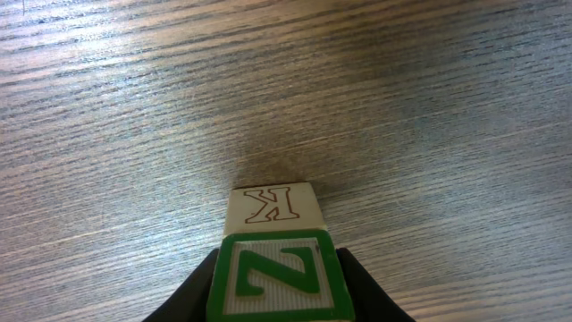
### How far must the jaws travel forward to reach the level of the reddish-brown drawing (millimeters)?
8 millimeters

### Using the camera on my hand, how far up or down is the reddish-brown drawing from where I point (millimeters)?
up: 17 millimeters

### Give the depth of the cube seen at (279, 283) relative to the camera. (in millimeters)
67 millimeters

